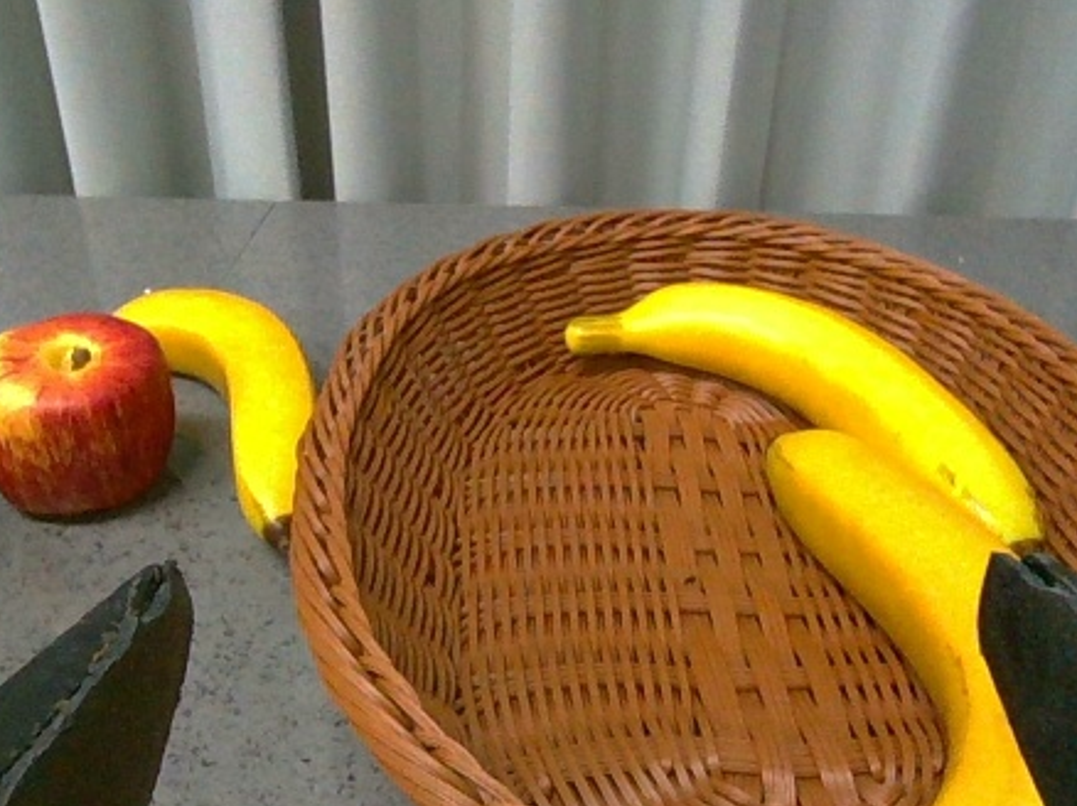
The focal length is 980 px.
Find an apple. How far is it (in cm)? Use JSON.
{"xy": [67, 389], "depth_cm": 33.8}
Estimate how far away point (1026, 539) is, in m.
0.289
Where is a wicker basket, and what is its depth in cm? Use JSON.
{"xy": [576, 632], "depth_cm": 29.5}
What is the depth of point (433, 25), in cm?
62.1
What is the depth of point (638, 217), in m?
0.429
